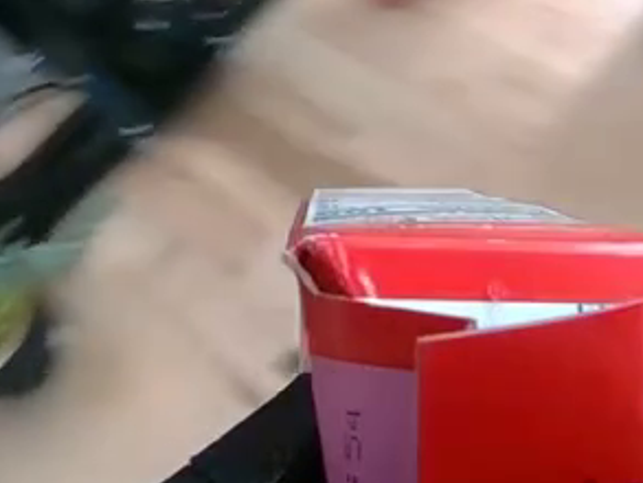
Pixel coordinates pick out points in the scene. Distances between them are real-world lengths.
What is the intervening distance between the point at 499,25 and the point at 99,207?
35.6cm

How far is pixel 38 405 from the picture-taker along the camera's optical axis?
547mm

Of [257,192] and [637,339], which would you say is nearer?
[637,339]

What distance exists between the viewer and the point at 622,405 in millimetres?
65

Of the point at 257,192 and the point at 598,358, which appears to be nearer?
the point at 598,358

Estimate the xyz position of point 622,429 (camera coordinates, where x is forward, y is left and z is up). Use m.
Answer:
(0.066, -0.029, -0.018)

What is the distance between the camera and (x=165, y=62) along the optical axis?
2.047 ft

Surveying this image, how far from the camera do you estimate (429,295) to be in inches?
2.59

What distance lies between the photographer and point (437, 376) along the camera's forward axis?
0.063 metres

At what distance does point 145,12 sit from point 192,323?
27.0 cm

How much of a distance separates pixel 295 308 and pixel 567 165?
9.52 inches

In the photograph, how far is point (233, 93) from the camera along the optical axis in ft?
2.029

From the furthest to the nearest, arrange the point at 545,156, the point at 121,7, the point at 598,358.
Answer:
the point at 121,7 → the point at 545,156 → the point at 598,358

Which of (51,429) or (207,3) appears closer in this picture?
(51,429)

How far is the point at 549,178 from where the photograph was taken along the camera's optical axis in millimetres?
309

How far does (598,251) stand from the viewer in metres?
0.066

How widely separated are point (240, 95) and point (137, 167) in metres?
0.106

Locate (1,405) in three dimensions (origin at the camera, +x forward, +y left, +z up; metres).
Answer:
(0.561, 0.244, -0.126)

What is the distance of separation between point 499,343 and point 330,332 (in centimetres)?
1.6

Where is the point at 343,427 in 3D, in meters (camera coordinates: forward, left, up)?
(0.070, -0.002, -0.018)

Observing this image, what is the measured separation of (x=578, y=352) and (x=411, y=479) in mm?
19

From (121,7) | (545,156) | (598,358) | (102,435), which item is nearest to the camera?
(598,358)

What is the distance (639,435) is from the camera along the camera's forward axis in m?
0.067
